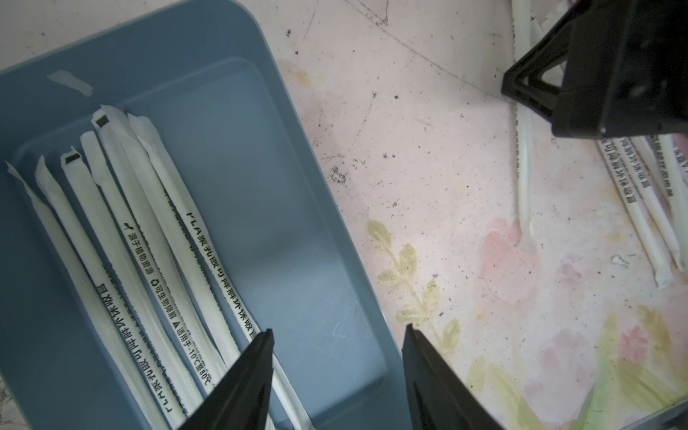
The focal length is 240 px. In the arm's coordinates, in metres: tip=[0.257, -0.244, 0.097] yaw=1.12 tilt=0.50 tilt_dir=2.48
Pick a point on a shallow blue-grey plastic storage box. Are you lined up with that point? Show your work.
Shallow blue-grey plastic storage box: at (185, 67)
Spot straight below the gripper: (328, 288)
Gap right in the picture ≈ -0.093 m
Gap up in the picture ≈ 0.140 m
Picture right, in the arm's axes = (cos(yaw), sin(yaw)) = (cos(1.12), sin(1.12)) = (0.436, 0.900)
Picture up, in the arm's axes = (-sin(yaw), cos(yaw)) = (-0.900, 0.436)
Move = gap right × picture right + gap up × picture up = -0.093 × (0.436, 0.900) + 0.140 × (-0.900, 0.436) = (-0.167, -0.023) m
Target = tip + move = (0.257, -0.244) + (-0.167, -0.023) = (0.090, -0.267) m
Distance to move = √((-0.167)² + (-0.023)²) = 0.169 m
Lined up (within 0.02 m)? 0.169 ≥ 0.02, so no
